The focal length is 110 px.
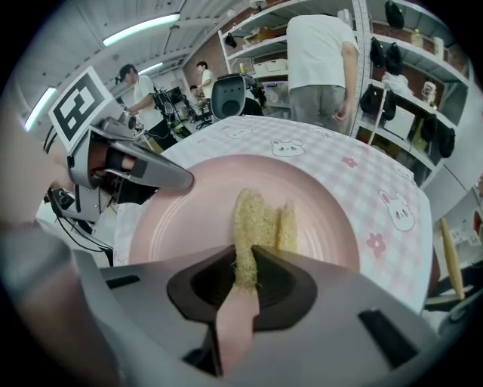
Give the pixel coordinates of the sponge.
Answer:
[253,226]

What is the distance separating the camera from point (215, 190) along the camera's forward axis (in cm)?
15.8

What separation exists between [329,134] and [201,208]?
1.243ft

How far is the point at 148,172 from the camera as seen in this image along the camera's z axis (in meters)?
0.099

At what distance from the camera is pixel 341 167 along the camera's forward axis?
185 millimetres

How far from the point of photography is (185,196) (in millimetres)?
153

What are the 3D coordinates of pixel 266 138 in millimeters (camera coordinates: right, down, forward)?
(60, -144, 301)

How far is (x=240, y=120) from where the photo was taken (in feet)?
1.477

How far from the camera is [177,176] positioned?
128 mm

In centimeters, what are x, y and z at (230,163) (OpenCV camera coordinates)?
(-2.0, -3.7, 15.6)

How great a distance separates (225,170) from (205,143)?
0.879 ft

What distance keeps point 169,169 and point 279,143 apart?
0.831 ft

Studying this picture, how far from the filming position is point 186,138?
1.481 ft

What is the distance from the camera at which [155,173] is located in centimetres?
10.5

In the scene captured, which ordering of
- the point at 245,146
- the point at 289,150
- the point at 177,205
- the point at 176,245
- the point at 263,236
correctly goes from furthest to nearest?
the point at 245,146 → the point at 289,150 → the point at 177,205 → the point at 176,245 → the point at 263,236

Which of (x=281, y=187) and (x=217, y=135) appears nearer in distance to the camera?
(x=281, y=187)

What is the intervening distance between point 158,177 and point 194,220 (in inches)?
2.77

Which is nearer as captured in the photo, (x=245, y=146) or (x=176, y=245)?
(x=176, y=245)
